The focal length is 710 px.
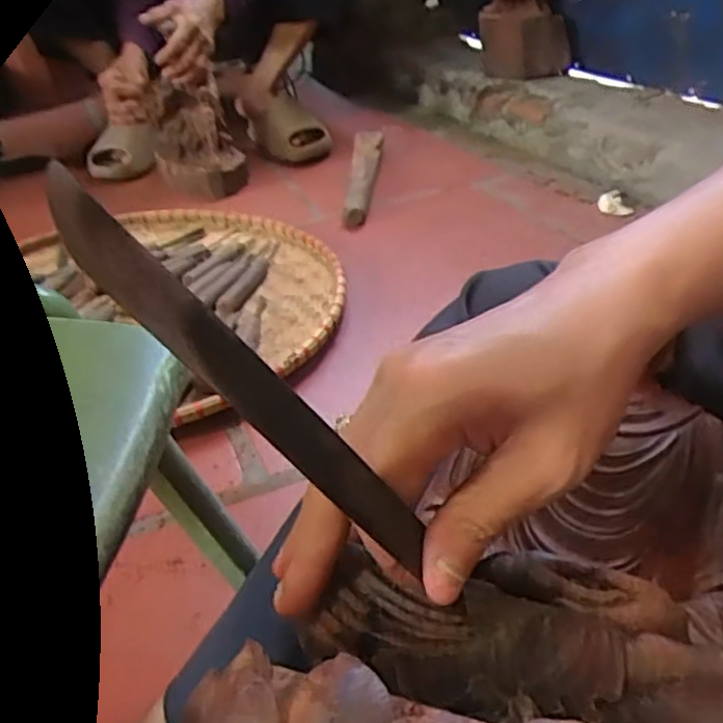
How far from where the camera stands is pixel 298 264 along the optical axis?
34.91 inches

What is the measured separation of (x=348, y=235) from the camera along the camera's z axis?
952 mm

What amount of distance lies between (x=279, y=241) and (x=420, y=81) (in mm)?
650

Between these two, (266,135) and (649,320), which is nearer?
(649,320)

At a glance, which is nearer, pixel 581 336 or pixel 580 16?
pixel 581 336

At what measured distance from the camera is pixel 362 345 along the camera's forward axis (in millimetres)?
743

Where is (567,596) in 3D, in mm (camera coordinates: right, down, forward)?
(75, 85, 257)

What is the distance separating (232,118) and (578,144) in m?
0.636

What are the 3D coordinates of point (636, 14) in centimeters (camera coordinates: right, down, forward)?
(46.8, -59.1, 121.0)

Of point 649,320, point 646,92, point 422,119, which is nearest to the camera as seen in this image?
point 649,320

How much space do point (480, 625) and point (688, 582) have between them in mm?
117

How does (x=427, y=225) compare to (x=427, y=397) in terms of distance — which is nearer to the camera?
(x=427, y=397)

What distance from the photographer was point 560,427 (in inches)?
8.32

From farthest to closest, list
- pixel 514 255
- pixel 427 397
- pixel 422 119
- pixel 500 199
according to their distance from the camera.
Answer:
pixel 422 119 > pixel 500 199 > pixel 514 255 > pixel 427 397

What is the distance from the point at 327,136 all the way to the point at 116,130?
1.090ft

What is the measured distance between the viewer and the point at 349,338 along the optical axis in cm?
75.0

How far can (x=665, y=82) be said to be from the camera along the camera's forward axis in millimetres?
1172

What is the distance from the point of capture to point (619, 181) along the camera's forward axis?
3.364 ft

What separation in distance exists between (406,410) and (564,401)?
0.157ft

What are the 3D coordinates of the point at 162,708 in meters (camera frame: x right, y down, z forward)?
(-0.100, 0.175, 0.359)

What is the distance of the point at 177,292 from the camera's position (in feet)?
0.505

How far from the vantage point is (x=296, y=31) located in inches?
46.20

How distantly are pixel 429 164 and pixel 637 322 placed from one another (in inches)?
37.61
